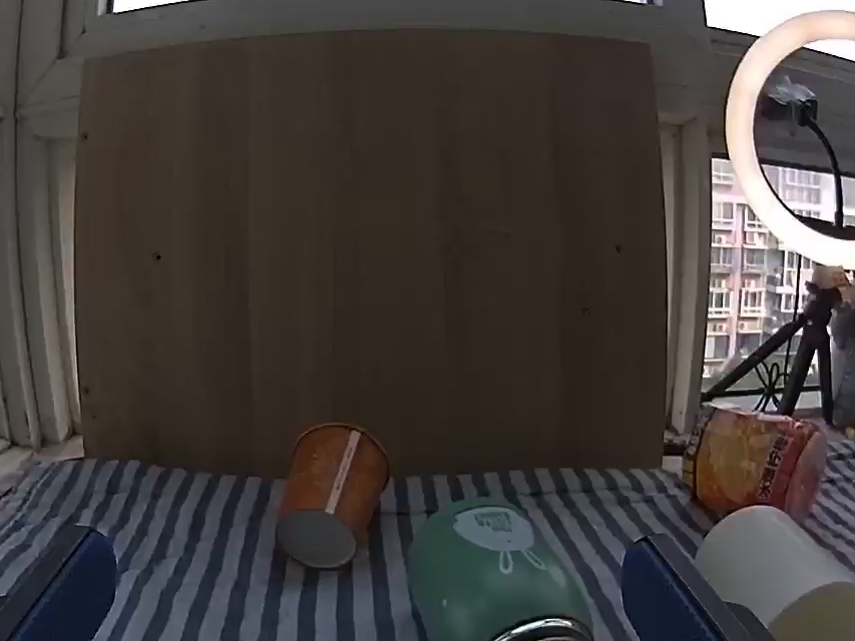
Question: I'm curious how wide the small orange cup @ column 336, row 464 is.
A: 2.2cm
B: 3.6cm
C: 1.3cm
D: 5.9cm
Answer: D

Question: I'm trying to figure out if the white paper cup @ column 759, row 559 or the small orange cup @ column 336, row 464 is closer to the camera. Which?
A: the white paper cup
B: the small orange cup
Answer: A

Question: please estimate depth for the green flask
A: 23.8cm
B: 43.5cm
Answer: A

